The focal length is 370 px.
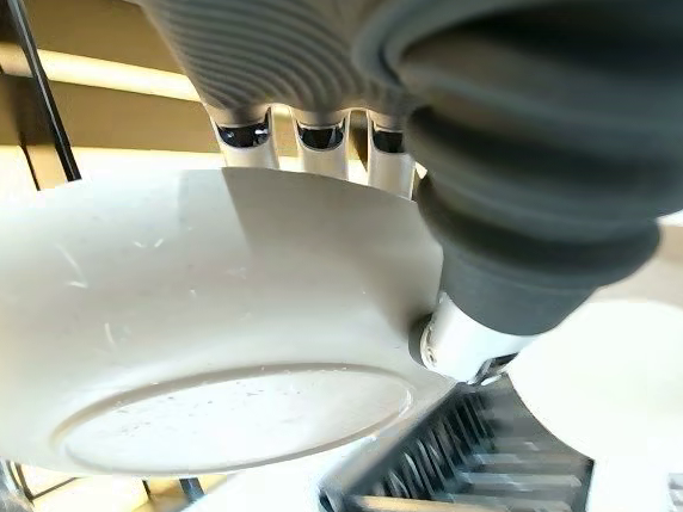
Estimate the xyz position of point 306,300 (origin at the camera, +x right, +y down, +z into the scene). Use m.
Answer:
(-0.008, 0.011, 0.088)

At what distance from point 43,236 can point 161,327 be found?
0.029 m

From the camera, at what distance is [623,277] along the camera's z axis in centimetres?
6.1

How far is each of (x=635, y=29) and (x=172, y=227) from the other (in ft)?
0.266

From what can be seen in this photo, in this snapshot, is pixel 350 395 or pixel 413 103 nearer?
pixel 413 103

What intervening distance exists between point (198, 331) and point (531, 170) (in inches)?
2.85

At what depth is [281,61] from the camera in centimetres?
7.2

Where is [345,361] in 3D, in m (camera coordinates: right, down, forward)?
(0.001, 0.028, 0.096)

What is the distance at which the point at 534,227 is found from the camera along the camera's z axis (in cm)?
5.7

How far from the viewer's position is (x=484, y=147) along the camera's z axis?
0.054 meters

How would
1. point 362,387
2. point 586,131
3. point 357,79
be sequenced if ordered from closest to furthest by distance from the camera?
point 586,131 < point 357,79 < point 362,387

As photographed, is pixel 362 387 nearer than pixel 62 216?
No

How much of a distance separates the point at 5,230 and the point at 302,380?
0.073m

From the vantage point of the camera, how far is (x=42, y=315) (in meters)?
0.081

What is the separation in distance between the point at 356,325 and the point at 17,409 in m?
0.085

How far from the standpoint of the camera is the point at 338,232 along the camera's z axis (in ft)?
0.294

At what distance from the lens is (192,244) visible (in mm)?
83

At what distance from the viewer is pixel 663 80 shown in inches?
1.64

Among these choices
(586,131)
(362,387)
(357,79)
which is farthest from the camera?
(362,387)

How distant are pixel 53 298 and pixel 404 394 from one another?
10.8 cm

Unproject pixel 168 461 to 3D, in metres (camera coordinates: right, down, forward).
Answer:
(-0.078, 0.093, 0.164)

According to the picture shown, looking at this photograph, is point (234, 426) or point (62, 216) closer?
point (62, 216)

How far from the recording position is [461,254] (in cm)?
6.7
